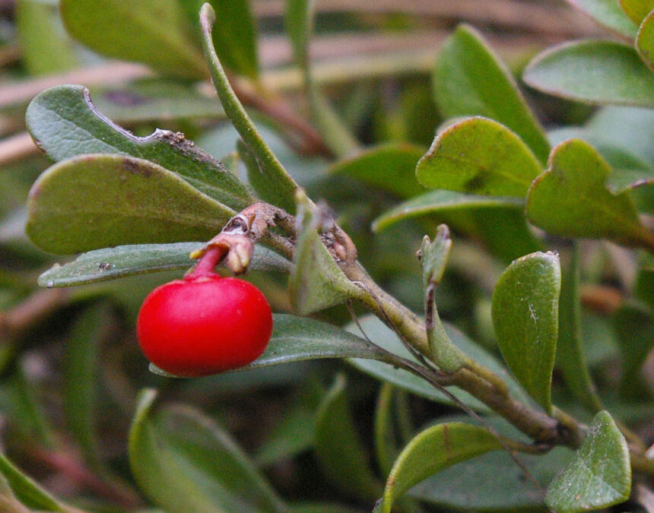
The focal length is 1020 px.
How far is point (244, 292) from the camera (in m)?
0.062
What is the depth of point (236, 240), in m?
0.061
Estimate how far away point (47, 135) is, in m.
0.065
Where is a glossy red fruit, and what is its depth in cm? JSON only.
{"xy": [203, 325], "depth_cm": 6.0}
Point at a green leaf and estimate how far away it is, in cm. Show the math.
Position in the image: (144, 263)
Opposite edges: (39, 277), (285, 258)
Apparent size = √((285 - 39)² + (277 - 258)²) = 247 px
Actual size ≈ 1.6 cm
Depth = focal length · actual size / apparent size = 1020 · 1.6 / 247 = 6.6 cm
